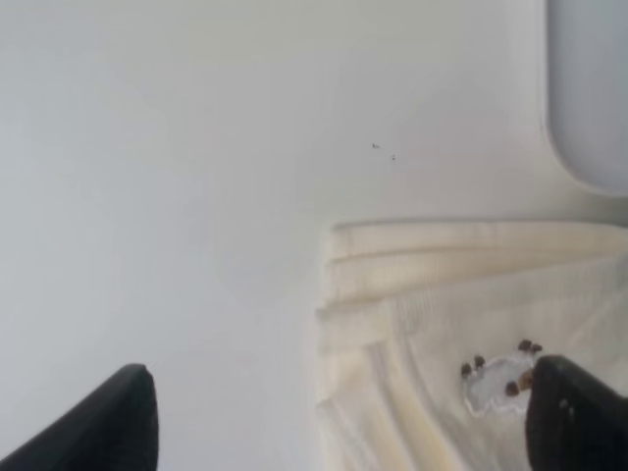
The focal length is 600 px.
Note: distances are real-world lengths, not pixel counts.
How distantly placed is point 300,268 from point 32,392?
12.0cm

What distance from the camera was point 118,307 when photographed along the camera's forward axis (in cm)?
24.4

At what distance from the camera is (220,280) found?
0.246 m

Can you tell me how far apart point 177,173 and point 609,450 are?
19.1cm

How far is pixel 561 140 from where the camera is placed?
245 millimetres

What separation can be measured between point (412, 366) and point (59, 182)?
16.2 cm

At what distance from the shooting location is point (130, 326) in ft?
0.805

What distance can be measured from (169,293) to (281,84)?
0.315 feet

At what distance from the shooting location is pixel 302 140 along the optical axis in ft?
0.792

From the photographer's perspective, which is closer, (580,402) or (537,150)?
(580,402)

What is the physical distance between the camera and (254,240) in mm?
245

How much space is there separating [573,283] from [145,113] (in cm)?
18.9

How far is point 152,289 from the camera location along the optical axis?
9.62 inches

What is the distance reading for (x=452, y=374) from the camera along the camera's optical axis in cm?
25.3

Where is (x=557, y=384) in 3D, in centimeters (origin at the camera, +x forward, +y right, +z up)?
(9.9, 4.0, -2.5)

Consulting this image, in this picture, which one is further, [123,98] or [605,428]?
[123,98]

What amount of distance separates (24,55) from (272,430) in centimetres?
18.0

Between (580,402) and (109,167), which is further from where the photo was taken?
(109,167)

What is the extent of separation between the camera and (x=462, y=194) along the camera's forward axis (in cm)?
24.7

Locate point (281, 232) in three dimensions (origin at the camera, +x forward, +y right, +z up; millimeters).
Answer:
(245, -13, 0)

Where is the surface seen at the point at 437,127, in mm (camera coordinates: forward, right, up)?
(244, 51, 43)
